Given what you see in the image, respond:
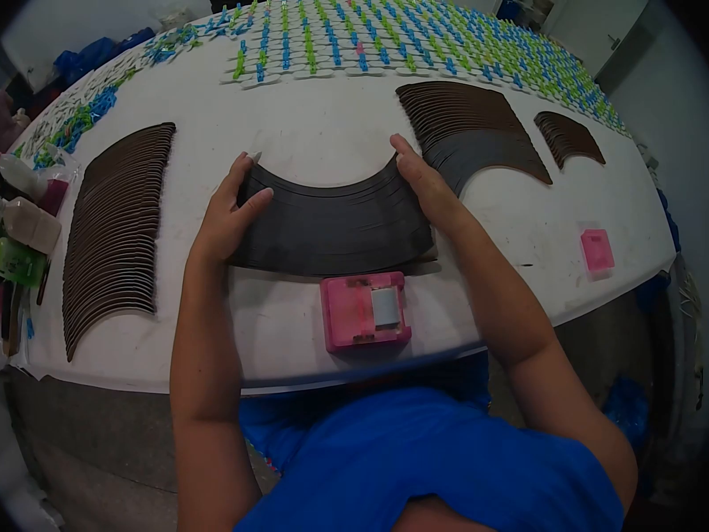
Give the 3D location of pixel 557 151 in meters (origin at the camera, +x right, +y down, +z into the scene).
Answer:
(0.499, -0.280, 0.480)

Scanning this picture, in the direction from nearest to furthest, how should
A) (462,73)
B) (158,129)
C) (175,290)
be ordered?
(175,290)
(158,129)
(462,73)

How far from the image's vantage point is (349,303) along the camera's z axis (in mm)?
341

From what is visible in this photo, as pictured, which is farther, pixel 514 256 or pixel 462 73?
pixel 462 73

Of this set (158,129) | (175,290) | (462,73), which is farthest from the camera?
(462,73)

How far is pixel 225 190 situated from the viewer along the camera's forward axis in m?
0.320

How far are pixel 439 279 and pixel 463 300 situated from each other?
0.051m

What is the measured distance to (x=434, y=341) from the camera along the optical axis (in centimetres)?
36.8

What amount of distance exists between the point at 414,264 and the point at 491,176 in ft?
0.805

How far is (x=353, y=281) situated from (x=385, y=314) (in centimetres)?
5.9

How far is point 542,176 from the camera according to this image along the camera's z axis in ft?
1.511

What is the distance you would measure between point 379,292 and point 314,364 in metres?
0.131

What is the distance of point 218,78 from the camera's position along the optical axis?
463mm

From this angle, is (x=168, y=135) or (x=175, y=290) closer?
(x=175, y=290)

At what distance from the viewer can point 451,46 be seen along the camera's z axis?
557 millimetres

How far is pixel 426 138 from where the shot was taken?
17.52 inches

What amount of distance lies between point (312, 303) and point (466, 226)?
23.8 cm

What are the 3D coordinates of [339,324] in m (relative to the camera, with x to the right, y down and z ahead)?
(-0.018, 0.073, 0.332)

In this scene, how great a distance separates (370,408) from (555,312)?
14.67 inches

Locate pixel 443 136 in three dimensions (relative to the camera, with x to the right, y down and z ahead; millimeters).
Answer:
(166, -240, 446)

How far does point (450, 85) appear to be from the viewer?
493 millimetres

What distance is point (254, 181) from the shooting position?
0.394 metres
